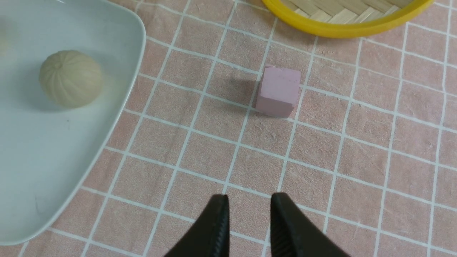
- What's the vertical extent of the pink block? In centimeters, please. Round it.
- 3 centimetres
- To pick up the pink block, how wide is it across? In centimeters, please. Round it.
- 4 centimetres
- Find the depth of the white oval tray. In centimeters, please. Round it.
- 29 centimetres
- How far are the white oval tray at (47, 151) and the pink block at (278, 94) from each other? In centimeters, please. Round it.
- 21 centimetres
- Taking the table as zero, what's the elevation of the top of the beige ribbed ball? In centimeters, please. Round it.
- 4 centimetres
